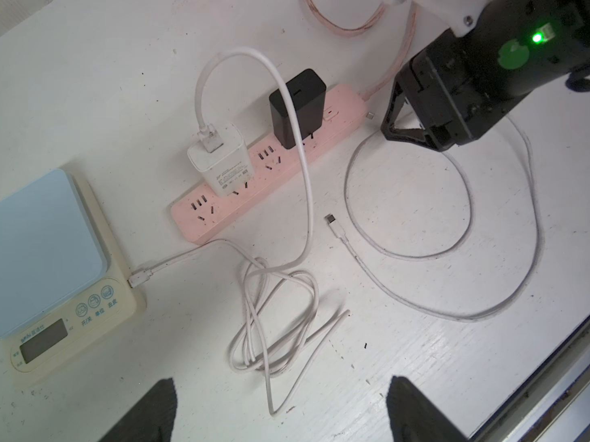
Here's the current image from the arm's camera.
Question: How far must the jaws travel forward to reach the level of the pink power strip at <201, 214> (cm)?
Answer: 19.3

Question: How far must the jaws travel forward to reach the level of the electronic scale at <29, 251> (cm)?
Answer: 17.5

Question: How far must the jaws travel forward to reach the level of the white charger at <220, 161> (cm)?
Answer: 16.3

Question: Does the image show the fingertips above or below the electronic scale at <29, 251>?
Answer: below

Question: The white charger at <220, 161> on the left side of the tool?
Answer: yes

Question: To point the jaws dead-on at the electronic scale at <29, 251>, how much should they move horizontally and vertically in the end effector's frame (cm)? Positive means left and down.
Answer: [25.3, 4.6]

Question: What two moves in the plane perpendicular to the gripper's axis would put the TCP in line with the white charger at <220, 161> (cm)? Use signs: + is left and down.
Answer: [5.1, -4.1]

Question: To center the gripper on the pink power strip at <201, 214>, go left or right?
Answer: left

